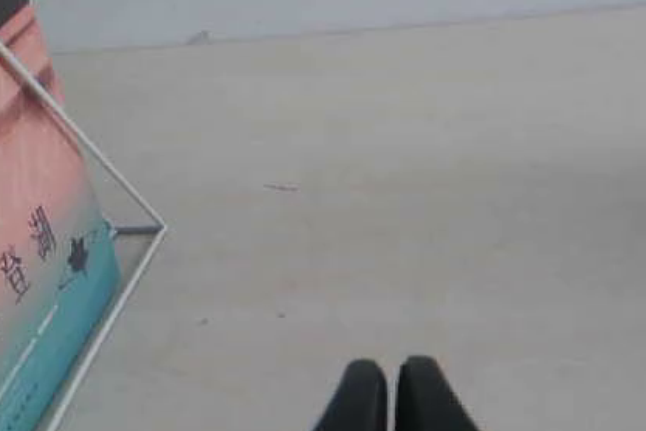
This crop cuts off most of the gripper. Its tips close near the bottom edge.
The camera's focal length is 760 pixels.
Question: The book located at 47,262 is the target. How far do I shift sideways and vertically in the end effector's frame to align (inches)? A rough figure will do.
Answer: It's 6 inches to the left and 3 inches down in the gripper's frame.

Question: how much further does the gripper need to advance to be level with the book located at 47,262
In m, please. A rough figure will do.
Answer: Approximately 0.22 meters.

